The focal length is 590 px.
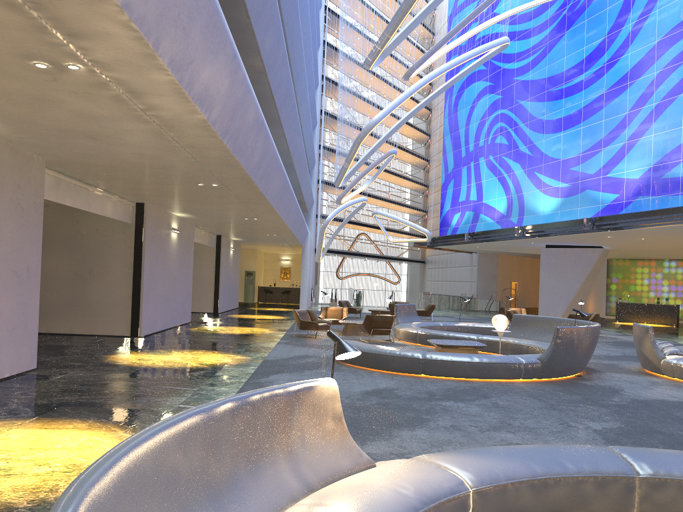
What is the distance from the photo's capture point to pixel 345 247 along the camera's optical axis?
4735 centimetres

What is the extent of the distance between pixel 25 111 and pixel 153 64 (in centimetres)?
261

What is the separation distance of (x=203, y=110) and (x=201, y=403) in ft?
12.0

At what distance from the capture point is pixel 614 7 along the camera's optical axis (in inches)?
1037

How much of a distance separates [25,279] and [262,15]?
19.6 feet

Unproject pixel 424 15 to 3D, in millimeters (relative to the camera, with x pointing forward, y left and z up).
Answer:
(19405, -2726, 8578)

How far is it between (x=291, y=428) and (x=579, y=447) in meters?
2.41

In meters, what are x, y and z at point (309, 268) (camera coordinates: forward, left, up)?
(34.14, 1.83, 0.45)

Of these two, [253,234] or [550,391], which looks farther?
[253,234]

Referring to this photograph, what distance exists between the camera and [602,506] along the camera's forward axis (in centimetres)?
417

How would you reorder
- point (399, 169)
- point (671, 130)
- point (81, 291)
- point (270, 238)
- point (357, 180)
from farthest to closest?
1. point (399, 169)
2. point (357, 180)
3. point (270, 238)
4. point (671, 130)
5. point (81, 291)

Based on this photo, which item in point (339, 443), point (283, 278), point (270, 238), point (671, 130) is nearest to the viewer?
point (339, 443)

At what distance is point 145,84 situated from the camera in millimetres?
5670

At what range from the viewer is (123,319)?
49.5 feet

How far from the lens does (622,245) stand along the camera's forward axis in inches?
1197

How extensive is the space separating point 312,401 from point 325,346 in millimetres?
10946

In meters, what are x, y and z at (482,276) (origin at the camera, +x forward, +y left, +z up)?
(45.84, -10.94, -0.01)

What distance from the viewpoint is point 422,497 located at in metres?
3.49

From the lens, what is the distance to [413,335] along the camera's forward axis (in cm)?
1587

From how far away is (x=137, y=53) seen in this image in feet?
16.0

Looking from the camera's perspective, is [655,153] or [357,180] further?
[357,180]

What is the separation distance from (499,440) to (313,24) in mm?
27059
